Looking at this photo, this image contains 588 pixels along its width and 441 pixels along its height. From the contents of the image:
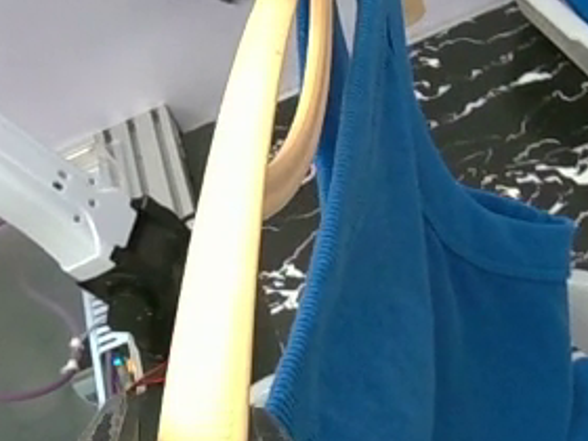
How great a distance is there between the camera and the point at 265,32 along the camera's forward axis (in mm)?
187

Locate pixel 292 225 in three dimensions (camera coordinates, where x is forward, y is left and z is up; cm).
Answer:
(77.5, 0.3, -0.6)

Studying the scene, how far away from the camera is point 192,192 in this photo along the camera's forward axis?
0.853m

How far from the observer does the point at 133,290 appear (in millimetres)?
617

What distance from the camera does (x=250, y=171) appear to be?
155 millimetres

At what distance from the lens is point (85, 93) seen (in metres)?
0.904

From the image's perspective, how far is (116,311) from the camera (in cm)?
63.3

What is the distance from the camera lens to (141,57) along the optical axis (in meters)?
0.891

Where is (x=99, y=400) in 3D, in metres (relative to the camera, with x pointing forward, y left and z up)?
(0.708, 0.173, -0.160)

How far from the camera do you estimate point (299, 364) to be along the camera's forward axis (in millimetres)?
175

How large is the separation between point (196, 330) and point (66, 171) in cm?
47.8

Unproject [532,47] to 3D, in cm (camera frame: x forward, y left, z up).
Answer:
(83.2, -22.4, 16.2)

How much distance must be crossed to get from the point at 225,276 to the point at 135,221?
1.617 feet

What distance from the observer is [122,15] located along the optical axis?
2.786ft
